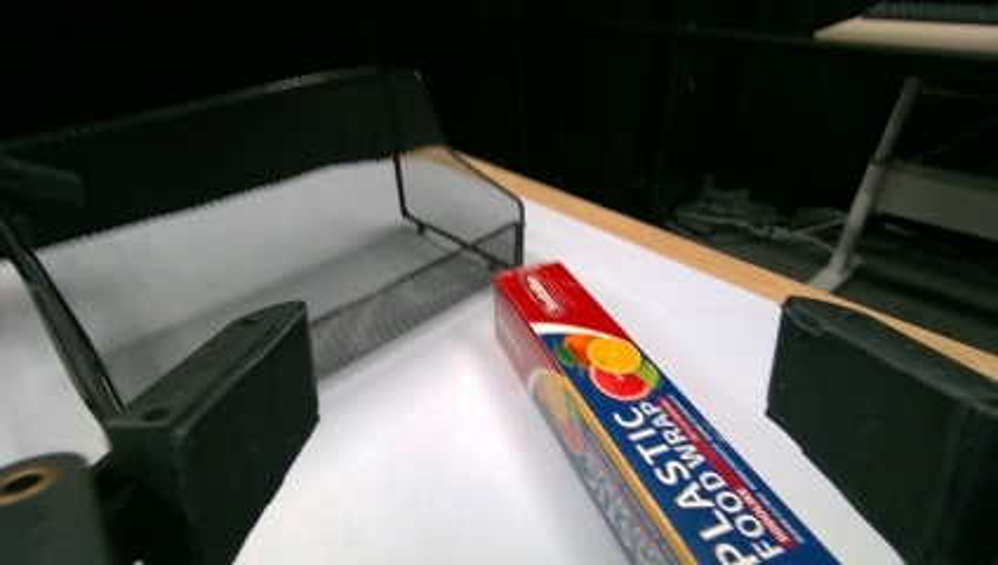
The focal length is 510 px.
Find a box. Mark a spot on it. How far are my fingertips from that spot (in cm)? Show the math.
Where the fingertips would meet: at (538, 312), depth ≈ 11.2 cm
Box: at (690, 509), depth ≈ 21.1 cm
Ahead = object depth - fingertip depth = 21.1 - 11.2 = 9.9 cm
Right of the fingertips ≈ 7.1 cm
Down from the fingertips ≈ 8.8 cm
Straight-line distance = √(ahead² + right² + down²) = √(9.9² + 7.1² + 8.8²) = 15.0 cm
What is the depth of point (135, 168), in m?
0.373
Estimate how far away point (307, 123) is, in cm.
43.9
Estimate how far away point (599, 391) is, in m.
0.267
